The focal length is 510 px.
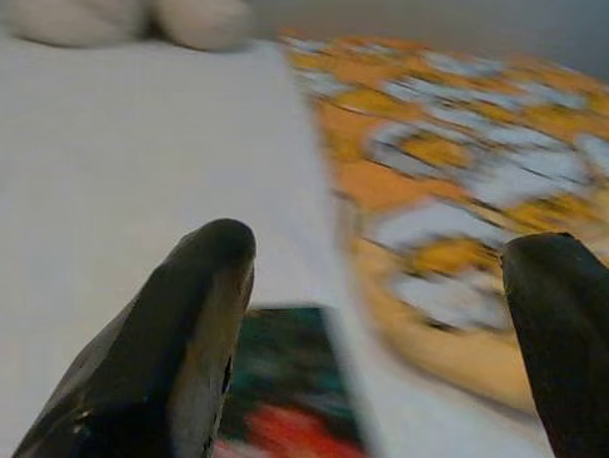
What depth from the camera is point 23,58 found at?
2.996 feet

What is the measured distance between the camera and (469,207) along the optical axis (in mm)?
555

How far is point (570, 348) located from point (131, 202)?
1.661 ft

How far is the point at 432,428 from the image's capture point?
0.32 m

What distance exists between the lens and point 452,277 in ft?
1.44

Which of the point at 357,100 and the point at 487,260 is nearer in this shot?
the point at 487,260

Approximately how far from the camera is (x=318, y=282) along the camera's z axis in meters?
0.44

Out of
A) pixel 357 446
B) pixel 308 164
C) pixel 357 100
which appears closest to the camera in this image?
pixel 357 446

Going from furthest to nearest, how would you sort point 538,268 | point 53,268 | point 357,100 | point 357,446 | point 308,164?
point 357,100, point 308,164, point 53,268, point 357,446, point 538,268

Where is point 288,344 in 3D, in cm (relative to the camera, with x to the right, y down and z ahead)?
(-1.1, 8.3, 37.2)

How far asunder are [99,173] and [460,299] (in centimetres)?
41.6

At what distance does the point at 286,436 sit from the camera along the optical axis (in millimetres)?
312

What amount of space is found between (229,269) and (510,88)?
3.407 ft

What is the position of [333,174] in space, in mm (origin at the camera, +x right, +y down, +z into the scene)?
(35, -65, 607)

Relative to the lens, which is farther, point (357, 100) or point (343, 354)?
point (357, 100)

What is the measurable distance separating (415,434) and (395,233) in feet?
0.72

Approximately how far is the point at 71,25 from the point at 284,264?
79.3 centimetres

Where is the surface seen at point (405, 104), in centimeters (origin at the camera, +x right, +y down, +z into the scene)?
(17.3, -21.1, 85.2)

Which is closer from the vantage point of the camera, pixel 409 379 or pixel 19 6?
pixel 409 379

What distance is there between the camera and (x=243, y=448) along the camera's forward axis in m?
0.30

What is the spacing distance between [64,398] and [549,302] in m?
0.07

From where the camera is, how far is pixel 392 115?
0.80 m

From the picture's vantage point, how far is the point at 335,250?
0.48m
